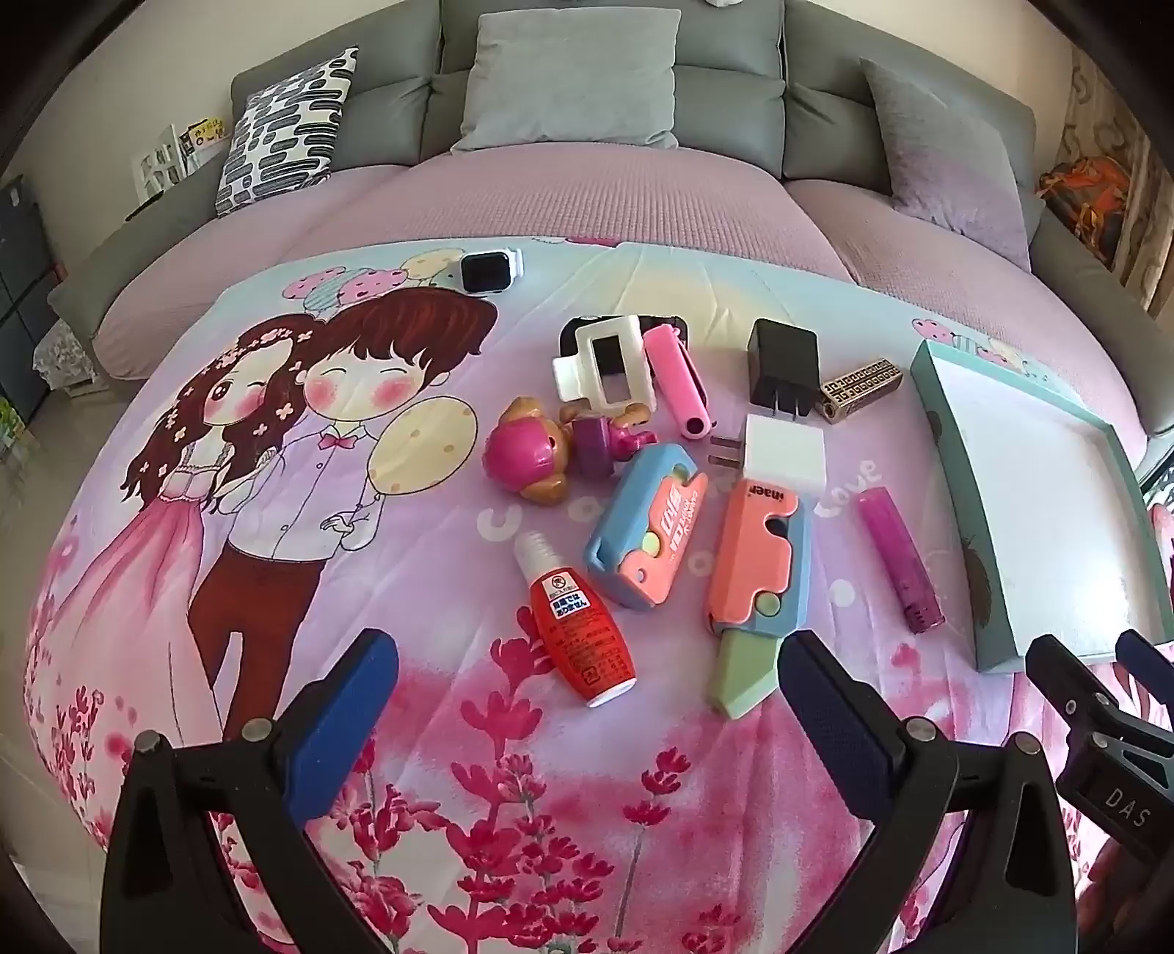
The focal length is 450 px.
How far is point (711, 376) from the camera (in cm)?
25.8
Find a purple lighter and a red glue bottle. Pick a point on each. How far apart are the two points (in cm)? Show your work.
Purple lighter: at (878, 511), depth ≈ 19.6 cm
Red glue bottle: at (585, 643), depth ≈ 15.8 cm
Difference across the image ≈ 15.8 cm
Depth difference = 19.6 − 15.8 = 3.8 cm
Distance = √(difference across the image² + depth difference²) = √(15.8² + 3.8²) = 16.3 cm
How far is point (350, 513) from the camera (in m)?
0.209
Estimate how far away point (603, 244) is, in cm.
35.8
